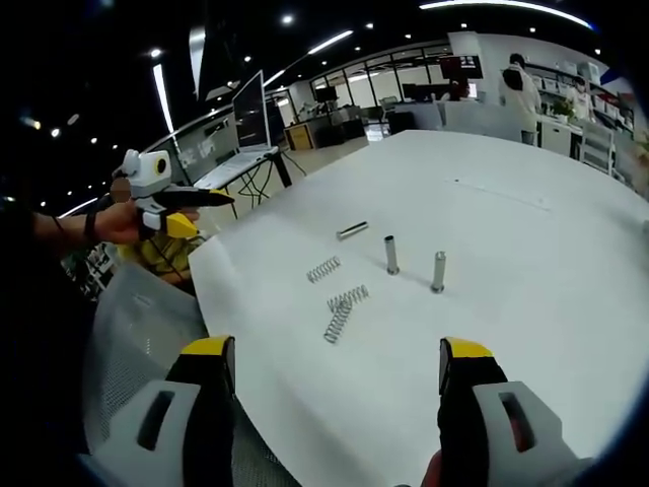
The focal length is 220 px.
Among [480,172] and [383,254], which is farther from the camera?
[480,172]

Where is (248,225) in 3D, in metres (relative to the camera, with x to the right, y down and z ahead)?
(-0.230, -0.060, 0.550)

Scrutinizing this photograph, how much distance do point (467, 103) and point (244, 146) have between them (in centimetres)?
112.8

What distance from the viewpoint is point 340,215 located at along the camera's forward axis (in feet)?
1.476

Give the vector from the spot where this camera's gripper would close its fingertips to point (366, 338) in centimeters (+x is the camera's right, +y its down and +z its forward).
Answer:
(3.3, 3.9, 9.8)

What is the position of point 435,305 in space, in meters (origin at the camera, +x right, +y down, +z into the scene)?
(0.120, 0.069, 0.228)

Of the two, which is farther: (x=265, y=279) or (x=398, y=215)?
(x=398, y=215)

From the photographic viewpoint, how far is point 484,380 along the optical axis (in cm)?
5.8

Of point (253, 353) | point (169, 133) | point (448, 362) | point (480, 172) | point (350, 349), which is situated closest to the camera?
point (448, 362)

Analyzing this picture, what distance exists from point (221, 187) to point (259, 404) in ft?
1.671

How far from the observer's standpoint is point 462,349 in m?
0.085

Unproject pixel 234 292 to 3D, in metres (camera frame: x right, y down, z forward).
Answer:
(-0.175, 0.080, 0.347)

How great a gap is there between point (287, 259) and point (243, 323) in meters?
0.141

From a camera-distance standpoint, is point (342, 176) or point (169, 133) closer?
point (342, 176)

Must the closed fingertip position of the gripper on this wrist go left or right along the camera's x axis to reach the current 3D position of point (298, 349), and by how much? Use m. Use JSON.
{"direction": "left", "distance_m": 0.046}

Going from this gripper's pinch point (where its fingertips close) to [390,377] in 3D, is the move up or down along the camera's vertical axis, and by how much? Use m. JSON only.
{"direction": "down", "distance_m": 0.067}

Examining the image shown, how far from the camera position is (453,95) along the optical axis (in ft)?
4.678

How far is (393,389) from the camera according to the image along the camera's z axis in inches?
6.66

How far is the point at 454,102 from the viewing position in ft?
2.742

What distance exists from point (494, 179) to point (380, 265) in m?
0.406

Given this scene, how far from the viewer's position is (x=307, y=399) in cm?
18.1

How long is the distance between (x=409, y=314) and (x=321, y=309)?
4.38 inches

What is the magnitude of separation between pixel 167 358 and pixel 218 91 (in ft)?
20.701

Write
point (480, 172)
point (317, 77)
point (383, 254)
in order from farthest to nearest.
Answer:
point (317, 77) → point (480, 172) → point (383, 254)

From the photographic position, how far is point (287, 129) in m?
4.778

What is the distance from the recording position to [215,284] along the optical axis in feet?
1.254

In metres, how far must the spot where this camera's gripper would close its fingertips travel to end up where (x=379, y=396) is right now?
0.100
